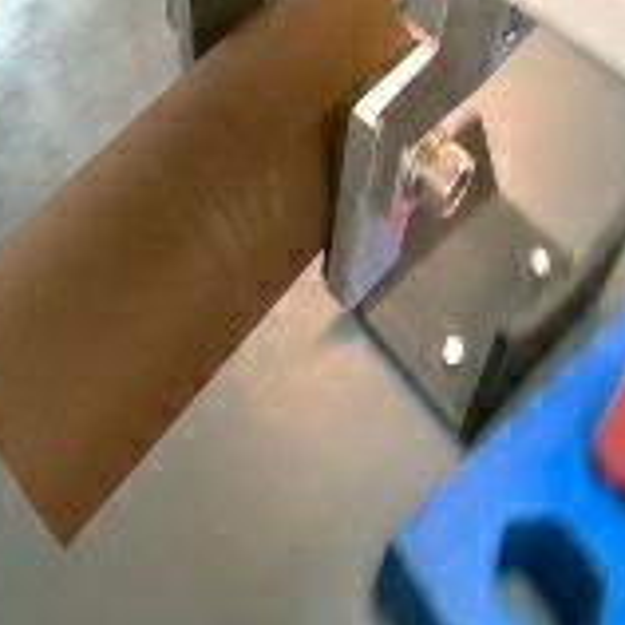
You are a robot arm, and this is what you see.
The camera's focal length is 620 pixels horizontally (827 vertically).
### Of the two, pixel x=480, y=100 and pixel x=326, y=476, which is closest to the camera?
pixel x=326, y=476

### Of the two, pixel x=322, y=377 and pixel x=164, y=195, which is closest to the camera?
pixel x=164, y=195

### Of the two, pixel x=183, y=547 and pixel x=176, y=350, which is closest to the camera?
pixel x=176, y=350

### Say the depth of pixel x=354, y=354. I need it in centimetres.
35.3

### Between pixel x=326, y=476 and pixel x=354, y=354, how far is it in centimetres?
6.0

